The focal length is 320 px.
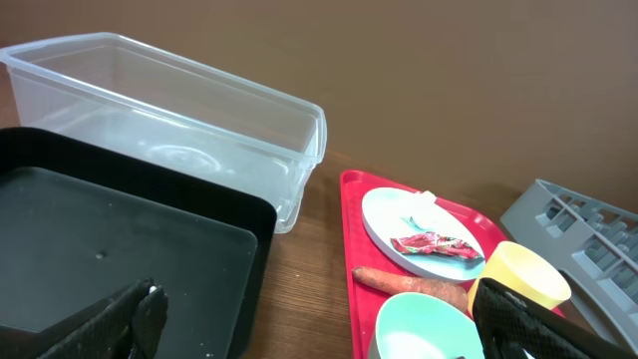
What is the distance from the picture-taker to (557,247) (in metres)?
0.502

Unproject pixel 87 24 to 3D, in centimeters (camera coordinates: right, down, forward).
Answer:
(-37.5, -25.3, 51.7)

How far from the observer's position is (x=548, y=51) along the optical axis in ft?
1.754

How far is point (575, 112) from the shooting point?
0.586m

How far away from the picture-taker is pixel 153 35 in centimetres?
52.5

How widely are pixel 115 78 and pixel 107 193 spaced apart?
0.212m

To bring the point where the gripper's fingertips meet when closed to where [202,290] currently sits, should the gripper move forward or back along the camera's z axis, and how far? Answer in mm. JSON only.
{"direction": "forward", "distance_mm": 180}

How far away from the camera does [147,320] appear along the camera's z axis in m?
0.086

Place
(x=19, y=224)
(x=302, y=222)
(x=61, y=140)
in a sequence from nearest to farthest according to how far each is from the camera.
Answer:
(x=19, y=224) < (x=61, y=140) < (x=302, y=222)

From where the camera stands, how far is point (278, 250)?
0.351 m

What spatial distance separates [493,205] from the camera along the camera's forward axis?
681mm

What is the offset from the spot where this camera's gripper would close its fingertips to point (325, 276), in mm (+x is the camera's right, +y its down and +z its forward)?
(7, 68, 249)

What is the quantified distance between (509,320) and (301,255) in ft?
0.958

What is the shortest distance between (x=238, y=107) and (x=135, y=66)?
149 mm

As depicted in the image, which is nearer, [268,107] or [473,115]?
[268,107]

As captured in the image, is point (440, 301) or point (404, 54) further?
point (404, 54)

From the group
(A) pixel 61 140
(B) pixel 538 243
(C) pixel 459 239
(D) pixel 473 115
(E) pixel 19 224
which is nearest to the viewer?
(E) pixel 19 224

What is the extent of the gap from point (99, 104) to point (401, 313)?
0.338 m

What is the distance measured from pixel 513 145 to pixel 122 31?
726 millimetres

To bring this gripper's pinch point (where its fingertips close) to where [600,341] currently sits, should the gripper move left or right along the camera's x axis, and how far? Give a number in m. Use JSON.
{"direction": "right", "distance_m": 0.053}

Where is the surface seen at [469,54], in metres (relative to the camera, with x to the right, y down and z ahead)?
(0.251, -0.212, 0.539)

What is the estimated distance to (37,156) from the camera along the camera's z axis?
12.58 inches

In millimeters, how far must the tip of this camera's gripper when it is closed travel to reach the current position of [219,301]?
208

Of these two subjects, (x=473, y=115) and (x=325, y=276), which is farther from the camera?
(x=473, y=115)

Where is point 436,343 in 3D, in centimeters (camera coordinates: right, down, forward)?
(10.8, 15.1, 29.7)

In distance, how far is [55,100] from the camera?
0.301 meters

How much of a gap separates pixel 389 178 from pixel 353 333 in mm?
365
